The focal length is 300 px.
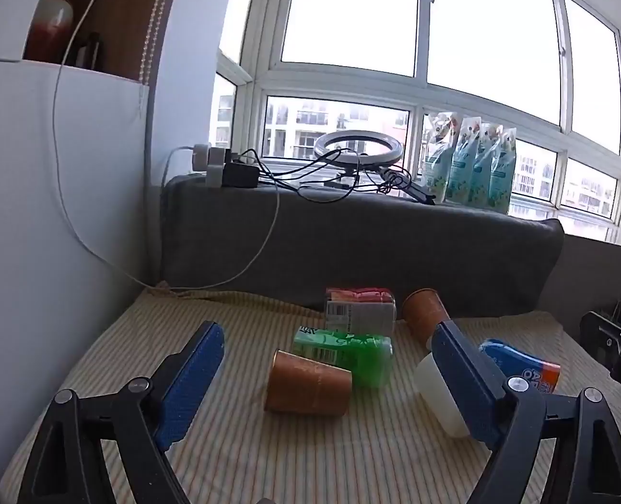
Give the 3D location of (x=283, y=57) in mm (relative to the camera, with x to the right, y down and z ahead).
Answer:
(-133, -855, 1094)

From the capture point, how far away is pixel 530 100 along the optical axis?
1070 mm

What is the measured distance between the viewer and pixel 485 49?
1.008 meters

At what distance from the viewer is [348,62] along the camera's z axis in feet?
3.587

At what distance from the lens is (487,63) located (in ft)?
3.393

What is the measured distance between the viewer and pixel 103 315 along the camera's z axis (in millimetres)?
409

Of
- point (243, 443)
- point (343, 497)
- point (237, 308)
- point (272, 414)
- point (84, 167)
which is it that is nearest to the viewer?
point (343, 497)

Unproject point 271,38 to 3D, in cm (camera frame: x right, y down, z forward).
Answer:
(-18.5, -92.9, 103.5)

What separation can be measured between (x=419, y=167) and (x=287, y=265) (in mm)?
955

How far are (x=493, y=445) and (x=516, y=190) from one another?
63.09 inches

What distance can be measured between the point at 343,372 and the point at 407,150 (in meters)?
1.137

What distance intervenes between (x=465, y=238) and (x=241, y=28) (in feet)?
3.902

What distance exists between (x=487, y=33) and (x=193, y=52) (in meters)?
1.387

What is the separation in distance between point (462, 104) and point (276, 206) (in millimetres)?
1121

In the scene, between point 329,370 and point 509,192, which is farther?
point 509,192

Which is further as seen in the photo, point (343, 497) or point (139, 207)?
point (139, 207)

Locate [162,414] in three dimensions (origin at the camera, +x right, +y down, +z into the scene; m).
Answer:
(-0.042, 0.046, 0.066)

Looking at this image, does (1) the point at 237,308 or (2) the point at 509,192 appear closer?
(1) the point at 237,308

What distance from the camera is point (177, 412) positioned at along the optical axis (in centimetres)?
7.4

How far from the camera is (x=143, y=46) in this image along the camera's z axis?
1.251ft

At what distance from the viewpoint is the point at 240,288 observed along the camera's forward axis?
53.3cm

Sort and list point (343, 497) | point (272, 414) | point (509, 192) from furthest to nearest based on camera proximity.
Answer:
point (509, 192)
point (272, 414)
point (343, 497)

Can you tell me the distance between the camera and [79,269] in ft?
1.140
